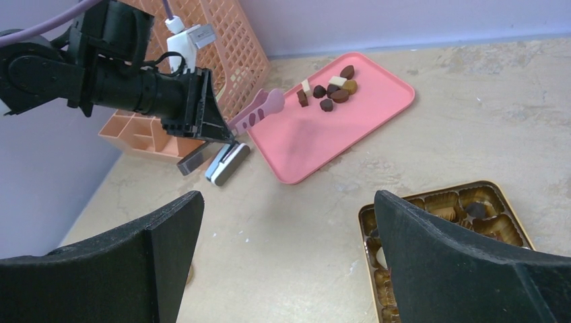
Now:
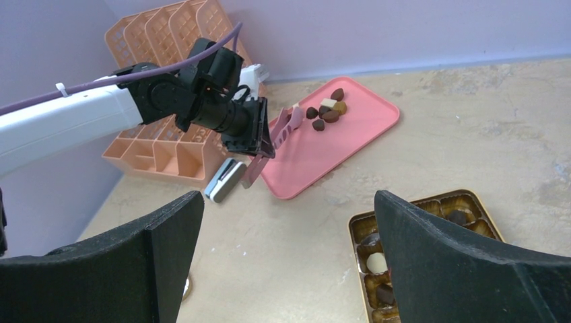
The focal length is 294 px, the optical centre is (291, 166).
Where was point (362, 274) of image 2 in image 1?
[371, 267]
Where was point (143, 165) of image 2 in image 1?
[142, 144]
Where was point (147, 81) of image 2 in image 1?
moved
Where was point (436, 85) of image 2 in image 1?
[456, 63]
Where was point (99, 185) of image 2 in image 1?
[98, 164]
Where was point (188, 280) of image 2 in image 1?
[189, 270]
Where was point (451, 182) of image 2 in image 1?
[470, 170]
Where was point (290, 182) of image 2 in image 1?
[295, 165]
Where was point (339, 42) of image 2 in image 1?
[351, 13]
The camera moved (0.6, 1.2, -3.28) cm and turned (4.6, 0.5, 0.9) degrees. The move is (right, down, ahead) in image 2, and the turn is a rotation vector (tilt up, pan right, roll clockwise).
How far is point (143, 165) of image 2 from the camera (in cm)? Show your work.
In image 1: (142, 144)
Lens distortion: small
With the camera's turn undone = (142, 144) rotated by (-4.6, -0.5, -0.9) degrees = (139, 170)
Shift in y = 170 - 165 = 5 px, too small to triangulate
Depth ≈ 74.0 cm
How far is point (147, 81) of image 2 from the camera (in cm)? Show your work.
In image 1: it moved, so can't triangulate
Depth ≈ 35.2 cm
